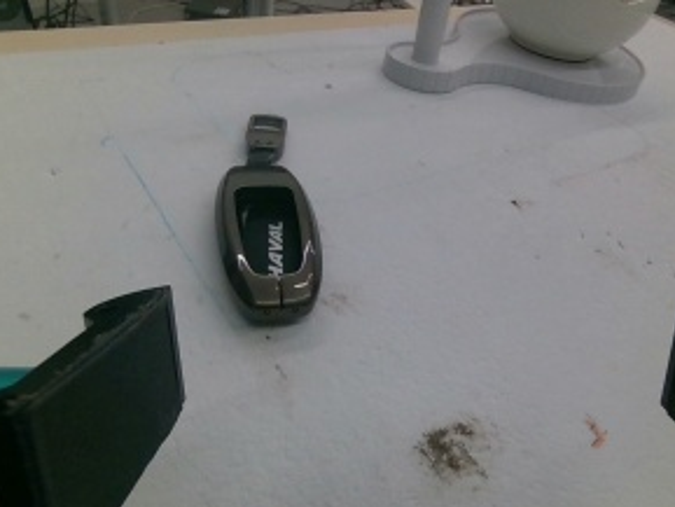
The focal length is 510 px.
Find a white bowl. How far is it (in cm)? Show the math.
Pixel: (573, 29)
Edges: (510, 30), (638, 30)
Size in pixels = 638 - 510 = 128 px
True size ≈ 9.7 cm
Distance = focal length · true size / size in pixels = 510 · 9.7 / 128 = 38.6 cm
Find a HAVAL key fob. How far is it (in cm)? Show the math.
Pixel: (267, 220)
Edges: (218, 232), (309, 209)
Size in pixels = √((309 - 218)² + (232 - 209)²) = 94 px
True size ≈ 3.8 cm
Distance = focal length · true size / size in pixels = 510 · 3.8 / 94 = 20.6 cm
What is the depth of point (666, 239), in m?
0.278
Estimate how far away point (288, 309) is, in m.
0.181
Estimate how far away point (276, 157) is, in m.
0.266
